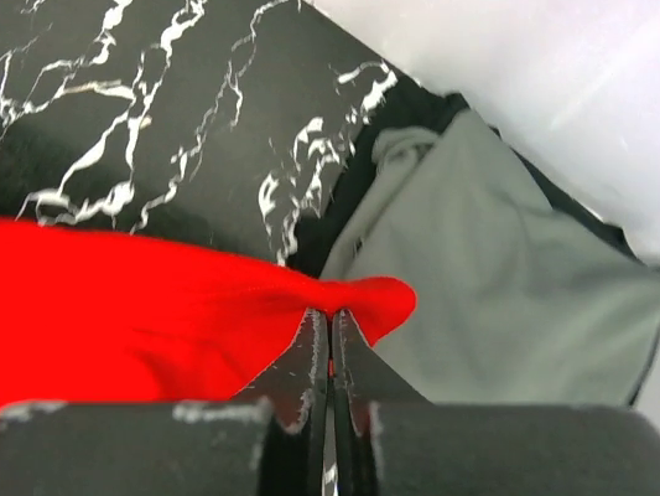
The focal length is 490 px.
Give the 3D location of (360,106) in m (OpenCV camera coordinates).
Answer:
(0.022, -0.100, 0.343)

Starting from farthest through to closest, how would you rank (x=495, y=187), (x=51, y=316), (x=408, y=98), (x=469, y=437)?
(x=408, y=98)
(x=495, y=187)
(x=51, y=316)
(x=469, y=437)

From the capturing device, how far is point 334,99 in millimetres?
337

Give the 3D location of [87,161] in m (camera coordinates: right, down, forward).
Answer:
(-0.140, -0.049, 0.280)

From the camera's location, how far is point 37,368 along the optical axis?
0.266 metres

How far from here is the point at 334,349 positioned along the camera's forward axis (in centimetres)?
11.0

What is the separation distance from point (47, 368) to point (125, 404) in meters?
0.277

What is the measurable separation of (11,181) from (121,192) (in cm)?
5.6

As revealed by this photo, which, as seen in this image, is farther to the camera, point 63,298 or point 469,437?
point 63,298

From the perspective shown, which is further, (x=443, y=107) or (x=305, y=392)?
(x=443, y=107)

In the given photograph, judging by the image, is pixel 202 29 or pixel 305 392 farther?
pixel 202 29

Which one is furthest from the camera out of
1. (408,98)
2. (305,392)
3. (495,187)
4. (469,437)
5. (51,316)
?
(408,98)

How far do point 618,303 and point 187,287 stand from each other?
26.6 cm

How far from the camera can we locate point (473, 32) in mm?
299

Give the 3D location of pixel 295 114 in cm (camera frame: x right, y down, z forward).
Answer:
(-2.3, -8.9, 32.6)

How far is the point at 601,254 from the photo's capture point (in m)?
0.334

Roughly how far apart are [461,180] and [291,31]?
155mm

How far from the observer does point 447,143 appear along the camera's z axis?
0.971 ft

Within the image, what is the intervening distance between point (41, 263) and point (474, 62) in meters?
0.291

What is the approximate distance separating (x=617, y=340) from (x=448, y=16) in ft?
0.750

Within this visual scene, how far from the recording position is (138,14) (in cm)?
30.0

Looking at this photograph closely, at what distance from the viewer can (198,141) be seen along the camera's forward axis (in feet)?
0.992

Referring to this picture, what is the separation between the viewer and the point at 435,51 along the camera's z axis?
12.85 inches
